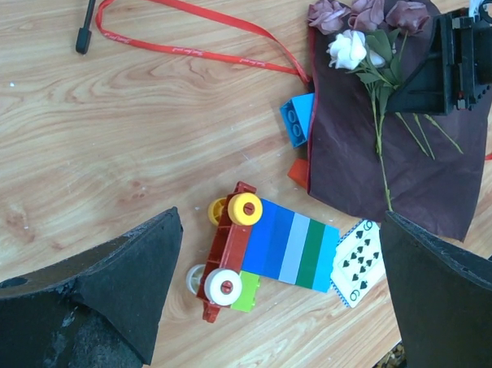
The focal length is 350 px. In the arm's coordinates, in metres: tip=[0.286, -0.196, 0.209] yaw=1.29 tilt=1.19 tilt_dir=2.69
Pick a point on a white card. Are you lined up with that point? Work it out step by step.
White card: at (359, 266)
Where the gripper would land, going straight down: (197, 245)
Error right in the picture ≈ 0.182 m
Error up in the picture ≈ -0.017 m
Picture right, in the arm's axes = (cos(yaw), sin(yaw)) = (cos(1.29), sin(1.29)) = (0.277, 0.961)
Picture up, in the arm's axes = (-sin(yaw), cos(yaw)) = (-0.961, 0.277)
Move = error right * picture right + error up * picture up = 0.182 * (0.277, 0.961) + (-0.017) * (-0.961, 0.277) = (0.067, 0.170) m
New position = tip + move = (0.286, -0.196) + (0.067, 0.170) = (0.353, -0.026) m
Length of the move = sqrt(0.067^2 + 0.170^2) = 0.183 m
Lined up (within 0.02 m)? 0.183 >= 0.02, so no
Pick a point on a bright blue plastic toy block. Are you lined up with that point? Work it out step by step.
Bright blue plastic toy block: at (298, 110)
Where the gripper would land, going straight down: (197, 245)
Error right in the picture ≈ 0.087 m
Error up in the picture ≈ 0.139 m
Picture right, in the arm's axes = (cos(yaw), sin(yaw)) = (cos(1.29), sin(1.29)) = (0.277, 0.961)
Picture up, in the arm's axes = (-sin(yaw), cos(yaw)) = (-0.961, 0.277)
Move = error right * picture right + error up * picture up = 0.087 * (0.277, 0.961) + 0.139 * (-0.961, 0.277) = (-0.109, 0.122) m
New position = tip + move = (0.286, -0.196) + (-0.109, 0.122) = (0.177, -0.074) m
Length of the move = sqrt((-0.109)^2 + 0.122^2) = 0.164 m
Lined up (within 0.02 m)? 0.164 >= 0.02, so no
